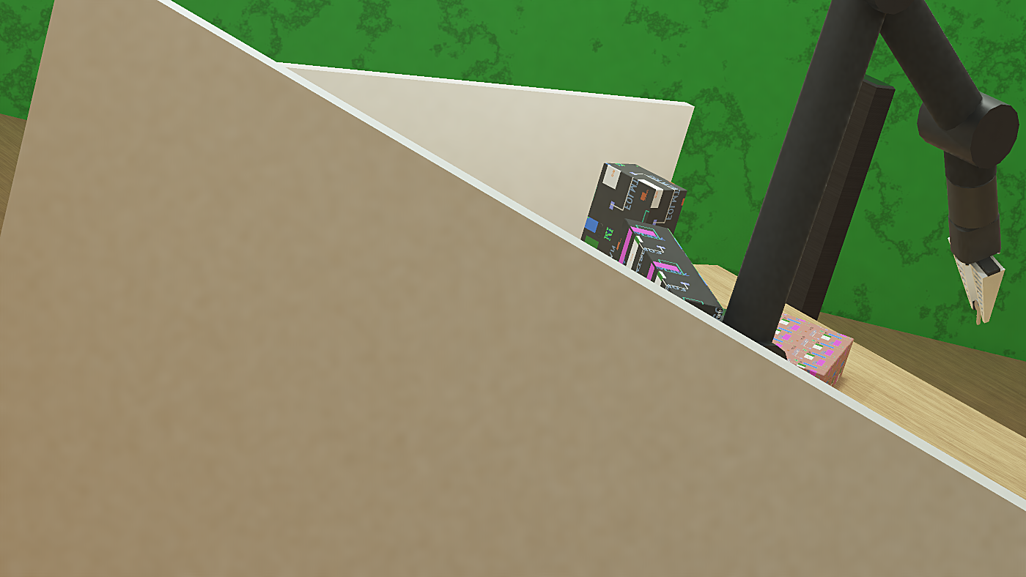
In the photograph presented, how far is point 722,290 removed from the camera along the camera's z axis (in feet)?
11.072

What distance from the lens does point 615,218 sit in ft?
10.262

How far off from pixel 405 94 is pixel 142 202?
770mm

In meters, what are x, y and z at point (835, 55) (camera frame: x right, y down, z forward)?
(0.350, -0.253, 2.514)

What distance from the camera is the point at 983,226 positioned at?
2751 millimetres

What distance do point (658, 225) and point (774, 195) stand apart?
0.554 metres

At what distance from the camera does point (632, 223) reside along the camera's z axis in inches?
109.15

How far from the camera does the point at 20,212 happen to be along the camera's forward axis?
8.676 feet

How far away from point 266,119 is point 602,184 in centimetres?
91.3

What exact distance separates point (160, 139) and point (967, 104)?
2.968ft

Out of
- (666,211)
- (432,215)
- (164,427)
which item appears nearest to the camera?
(432,215)

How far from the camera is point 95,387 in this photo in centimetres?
252.7

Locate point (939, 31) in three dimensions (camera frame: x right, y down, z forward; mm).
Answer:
(473, -286, 2572)

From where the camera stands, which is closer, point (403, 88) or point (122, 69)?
point (122, 69)

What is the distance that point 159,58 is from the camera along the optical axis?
2.446 meters

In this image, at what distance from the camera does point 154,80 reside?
2.451m

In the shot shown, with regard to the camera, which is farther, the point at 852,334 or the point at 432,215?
the point at 852,334

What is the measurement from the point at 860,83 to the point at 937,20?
3.517 m

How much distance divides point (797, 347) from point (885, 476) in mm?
1260

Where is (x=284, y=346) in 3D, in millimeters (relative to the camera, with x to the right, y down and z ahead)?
(-224, 57, 2281)

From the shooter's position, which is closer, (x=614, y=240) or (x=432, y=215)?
(x=432, y=215)

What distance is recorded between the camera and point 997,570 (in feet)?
5.464

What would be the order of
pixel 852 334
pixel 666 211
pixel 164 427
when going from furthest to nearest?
pixel 852 334 → pixel 666 211 → pixel 164 427
